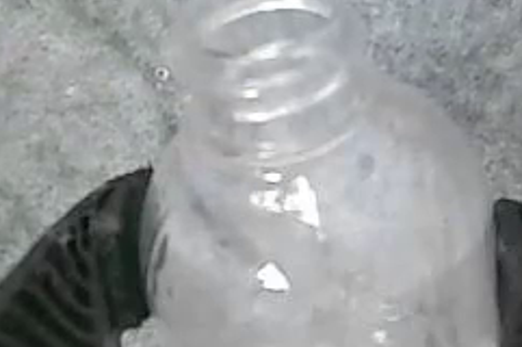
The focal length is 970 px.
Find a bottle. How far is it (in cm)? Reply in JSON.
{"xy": [317, 235], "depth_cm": 12.3}
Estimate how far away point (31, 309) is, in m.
0.10
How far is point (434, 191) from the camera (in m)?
0.13
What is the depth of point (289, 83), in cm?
12.6
